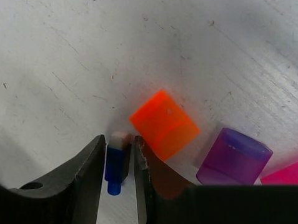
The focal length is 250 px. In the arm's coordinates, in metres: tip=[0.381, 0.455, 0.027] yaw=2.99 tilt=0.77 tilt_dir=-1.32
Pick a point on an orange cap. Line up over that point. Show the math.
Orange cap: at (163, 124)
Where the gripper would land: (119, 142)
Gap right in the image ~ 0.028 m
Gap up in the image ~ 0.014 m
Image right, in the arm's axes = (cos(yaw), sin(yaw)) = (cos(2.99), sin(2.99)) = (-0.989, 0.151)
Image up, in the arm's axes = (-sin(yaw), cos(yaw)) = (-0.151, -0.989)
Move = gap right * image right + gap up * image up = 0.028 * (-0.989, 0.151) + 0.014 * (-0.151, -0.989) = (-0.030, -0.010) m
Goal = tip + move = (0.381, 0.455) + (-0.030, -0.010) = (0.351, 0.445) m
Distance to move = sqrt((-0.030)**2 + (-0.010)**2) = 0.032 m
Lined up already (within 0.02 m)? 0.032 >= 0.02, so no
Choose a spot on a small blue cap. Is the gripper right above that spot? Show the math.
Small blue cap: at (115, 162)
Where the gripper would land: (119, 142)
Gap right in the image ~ 0.000 m
Gap up in the image ~ -0.011 m
Image right, in the arm's axes = (cos(yaw), sin(yaw)) = (cos(2.99), sin(2.99)) = (-0.989, 0.151)
Image up, in the arm's axes = (-sin(yaw), cos(yaw)) = (-0.151, -0.989)
Move = gap right * image right + gap up * image up = 0.000 * (-0.989, 0.151) + (-0.011) * (-0.151, -0.989) = (0.002, 0.011) m
Goal = tip + move = (0.381, 0.455) + (0.002, 0.011) = (0.383, 0.466) m
Distance to move = sqrt(0.002**2 + 0.011**2) = 0.011 m
Lined up (within 0.02 m)? 0.011 < 0.02, so yes
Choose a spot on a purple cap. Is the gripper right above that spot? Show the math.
Purple cap: at (234, 156)
Where the gripper would land: (119, 142)
Gap right in the image ~ 0.064 m
Gap up in the image ~ 0.003 m
Image right, in the arm's axes = (cos(yaw), sin(yaw)) = (cos(2.99), sin(2.99)) = (-0.989, 0.151)
Image up, in the arm's axes = (-sin(yaw), cos(yaw)) = (-0.151, -0.989)
Move = gap right * image right + gap up * image up = 0.064 * (-0.989, 0.151) + 0.003 * (-0.151, -0.989) = (-0.064, 0.007) m
Goal = tip + move = (0.381, 0.455) + (-0.064, 0.007) = (0.317, 0.462) m
Distance to move = sqrt((-0.064)**2 + 0.007**2) = 0.064 m
Lined up (within 0.02 m)? 0.064 >= 0.02, so no
